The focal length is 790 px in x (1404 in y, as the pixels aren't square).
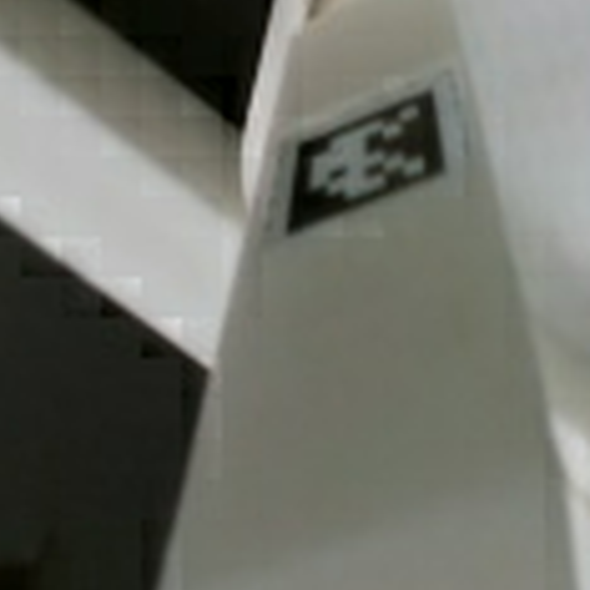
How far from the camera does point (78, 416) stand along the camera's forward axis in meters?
0.218

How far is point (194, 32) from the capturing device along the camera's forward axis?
0.621ft

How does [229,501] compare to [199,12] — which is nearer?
[229,501]

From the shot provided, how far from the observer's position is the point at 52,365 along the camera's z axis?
8.48 inches

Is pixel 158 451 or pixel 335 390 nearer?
pixel 335 390

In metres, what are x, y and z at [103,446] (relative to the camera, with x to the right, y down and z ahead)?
(-0.051, 0.022, 0.220)

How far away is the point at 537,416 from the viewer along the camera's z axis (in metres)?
0.062

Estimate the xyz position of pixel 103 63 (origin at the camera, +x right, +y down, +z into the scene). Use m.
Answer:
(-0.043, -0.030, 0.182)

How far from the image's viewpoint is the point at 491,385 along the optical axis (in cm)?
6.5

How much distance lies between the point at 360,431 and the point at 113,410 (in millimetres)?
159

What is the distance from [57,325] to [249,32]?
69 mm

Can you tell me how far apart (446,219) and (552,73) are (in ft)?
0.374

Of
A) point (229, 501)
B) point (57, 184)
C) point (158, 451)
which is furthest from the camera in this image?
point (158, 451)

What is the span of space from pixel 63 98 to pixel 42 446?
0.074m

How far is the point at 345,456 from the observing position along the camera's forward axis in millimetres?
66

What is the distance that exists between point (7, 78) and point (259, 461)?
4.67 inches

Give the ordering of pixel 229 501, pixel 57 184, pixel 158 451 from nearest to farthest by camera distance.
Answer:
pixel 229 501
pixel 57 184
pixel 158 451

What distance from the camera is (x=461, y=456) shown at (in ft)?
0.201

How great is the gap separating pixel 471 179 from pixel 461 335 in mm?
12

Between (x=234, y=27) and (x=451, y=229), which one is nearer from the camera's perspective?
(x=451, y=229)

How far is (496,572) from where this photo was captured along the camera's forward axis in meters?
0.061

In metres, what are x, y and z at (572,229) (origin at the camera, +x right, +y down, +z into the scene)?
(0.067, -0.009, 0.189)

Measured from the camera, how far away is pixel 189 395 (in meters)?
0.213
